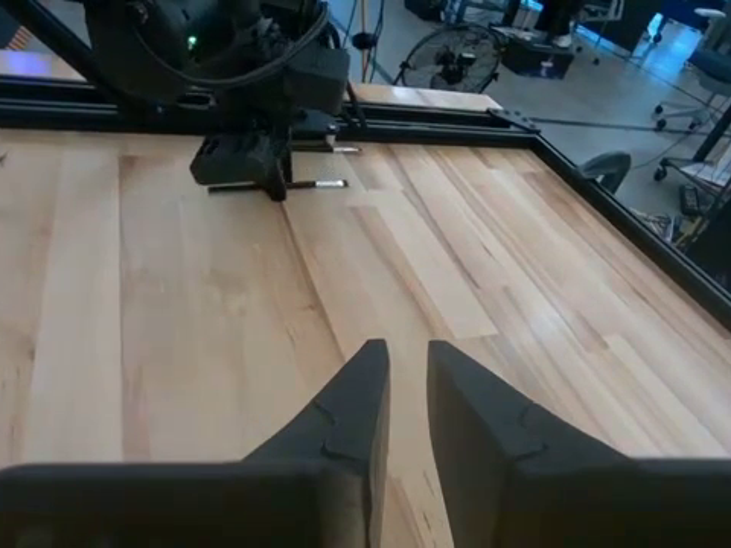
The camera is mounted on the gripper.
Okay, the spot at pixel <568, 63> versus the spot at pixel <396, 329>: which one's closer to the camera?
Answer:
spot at pixel <396, 329>
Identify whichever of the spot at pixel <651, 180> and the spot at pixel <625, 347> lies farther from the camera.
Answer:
spot at pixel <651, 180>
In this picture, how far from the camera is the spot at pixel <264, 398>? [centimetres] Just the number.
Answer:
30.0
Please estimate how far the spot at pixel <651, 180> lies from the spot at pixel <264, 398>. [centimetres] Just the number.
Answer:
323.3
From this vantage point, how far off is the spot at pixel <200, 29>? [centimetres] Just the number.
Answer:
30.1
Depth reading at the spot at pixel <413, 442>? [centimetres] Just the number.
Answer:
30.1
